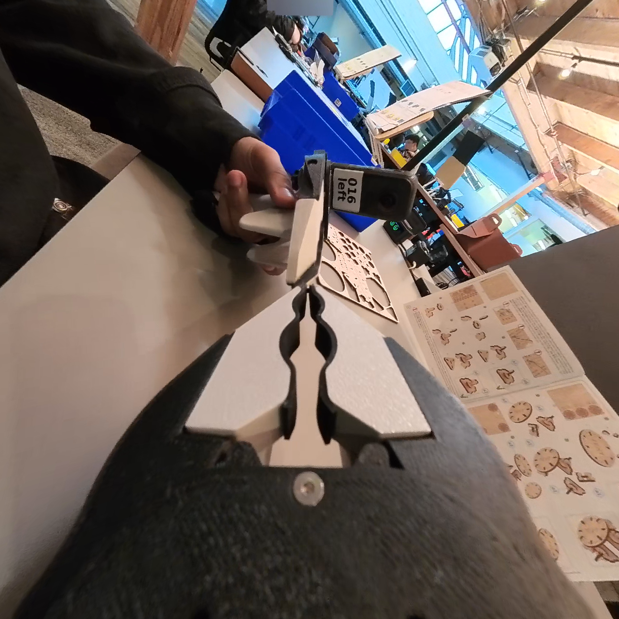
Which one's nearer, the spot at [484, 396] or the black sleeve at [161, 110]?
I'd say the black sleeve at [161, 110].
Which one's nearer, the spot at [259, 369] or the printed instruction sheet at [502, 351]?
I'd say the spot at [259, 369].
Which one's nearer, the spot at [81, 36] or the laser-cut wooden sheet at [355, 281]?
I'd say the spot at [81, 36].
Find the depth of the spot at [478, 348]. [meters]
About 0.386 m.
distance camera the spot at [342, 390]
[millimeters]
Depth: 74 mm.
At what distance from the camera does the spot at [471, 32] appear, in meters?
I'd estimate 4.740 m.
